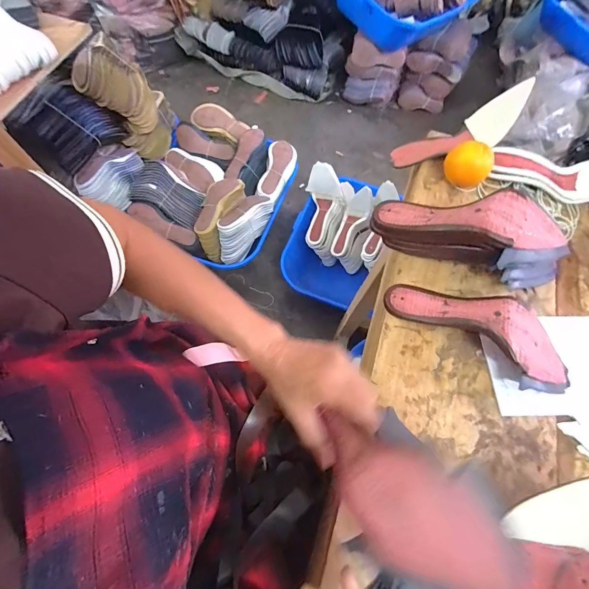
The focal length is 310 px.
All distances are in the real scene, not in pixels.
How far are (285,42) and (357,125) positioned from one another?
540 mm

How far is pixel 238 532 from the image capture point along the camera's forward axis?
0.399 meters

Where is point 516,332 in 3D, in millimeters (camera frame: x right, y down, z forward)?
(267, 45, 376)

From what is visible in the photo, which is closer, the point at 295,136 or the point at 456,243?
the point at 456,243

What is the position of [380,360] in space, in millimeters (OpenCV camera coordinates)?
(112, 86, 410)

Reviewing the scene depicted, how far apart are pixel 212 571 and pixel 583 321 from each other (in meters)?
0.582

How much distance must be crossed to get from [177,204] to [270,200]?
32.3cm

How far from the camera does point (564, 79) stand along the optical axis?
1378mm

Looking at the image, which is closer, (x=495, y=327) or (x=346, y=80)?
(x=495, y=327)

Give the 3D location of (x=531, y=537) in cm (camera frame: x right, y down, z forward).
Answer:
(24.8, 25.4, 32.8)

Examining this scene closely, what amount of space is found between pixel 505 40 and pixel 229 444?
2.641 m

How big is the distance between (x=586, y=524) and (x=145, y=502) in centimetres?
43.3

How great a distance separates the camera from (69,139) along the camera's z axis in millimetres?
1028

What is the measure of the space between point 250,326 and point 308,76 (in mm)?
1718

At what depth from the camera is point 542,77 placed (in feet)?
4.685

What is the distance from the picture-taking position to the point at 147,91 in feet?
3.469

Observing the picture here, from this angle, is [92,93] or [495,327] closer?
[495,327]

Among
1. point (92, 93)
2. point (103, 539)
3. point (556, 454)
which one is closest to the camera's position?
point (103, 539)

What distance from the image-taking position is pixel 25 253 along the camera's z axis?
0.166 metres

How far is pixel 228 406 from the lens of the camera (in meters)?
0.432

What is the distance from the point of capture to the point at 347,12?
1489 millimetres

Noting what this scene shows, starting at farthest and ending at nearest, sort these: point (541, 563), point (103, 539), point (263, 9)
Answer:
point (263, 9), point (541, 563), point (103, 539)

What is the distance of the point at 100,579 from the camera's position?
0.162 metres
